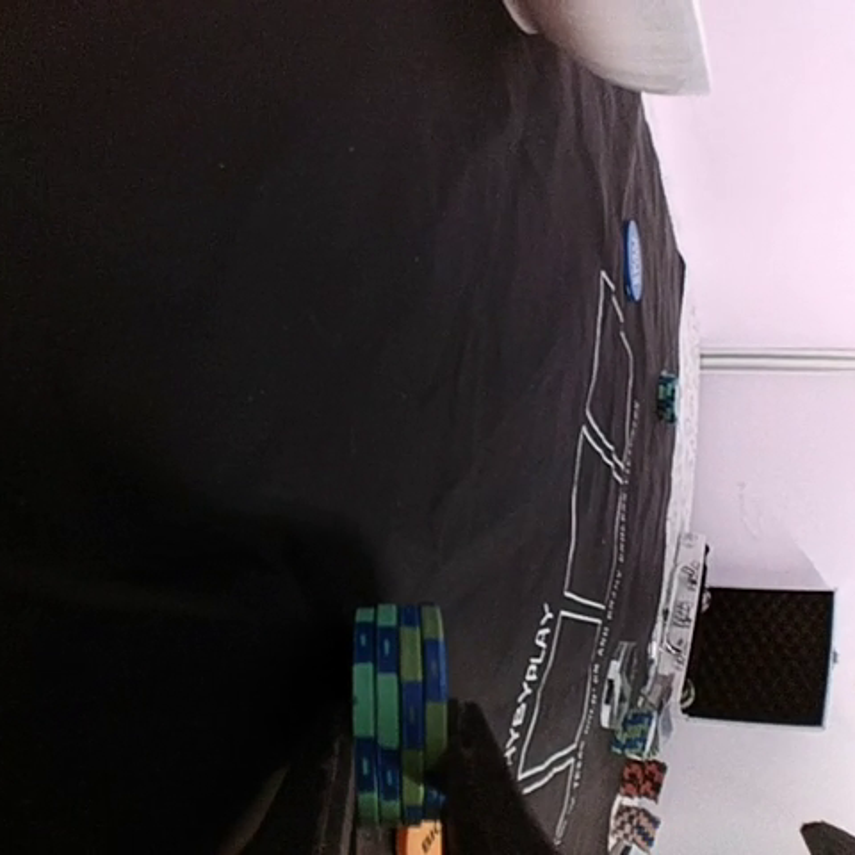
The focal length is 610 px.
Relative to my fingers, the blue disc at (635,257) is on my right.
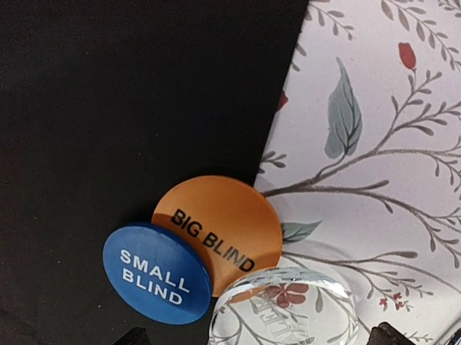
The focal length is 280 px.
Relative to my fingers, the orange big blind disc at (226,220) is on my left.
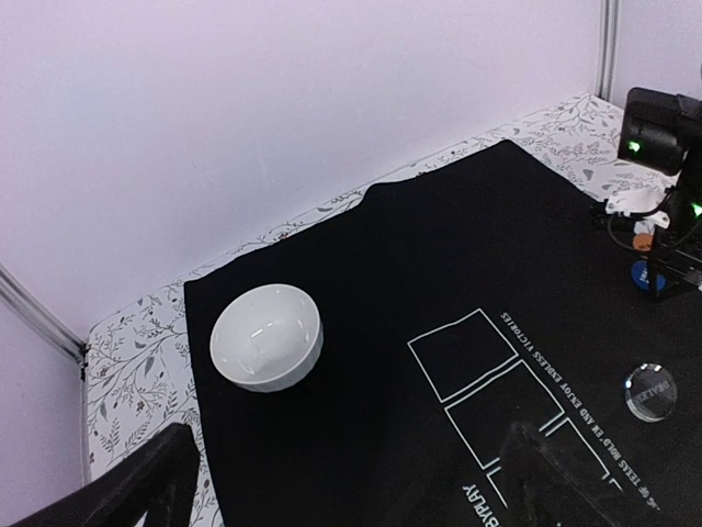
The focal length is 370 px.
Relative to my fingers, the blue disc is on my right.
